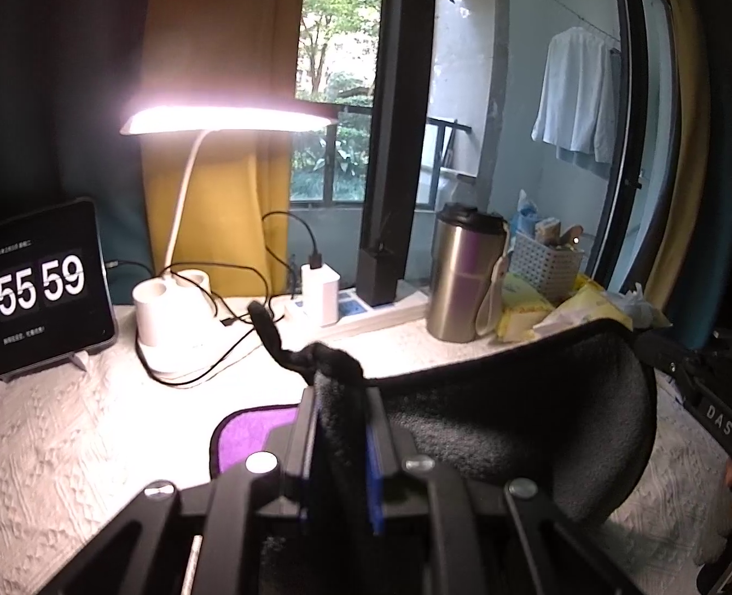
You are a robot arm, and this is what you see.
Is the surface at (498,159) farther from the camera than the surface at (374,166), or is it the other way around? the surface at (498,159)
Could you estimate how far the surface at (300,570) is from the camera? ~82 millimetres
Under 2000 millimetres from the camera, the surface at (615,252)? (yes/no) yes
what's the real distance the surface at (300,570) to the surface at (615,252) ~1235 millimetres
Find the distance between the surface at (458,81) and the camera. ~2054 millimetres
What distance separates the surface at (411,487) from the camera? ~71 millimetres
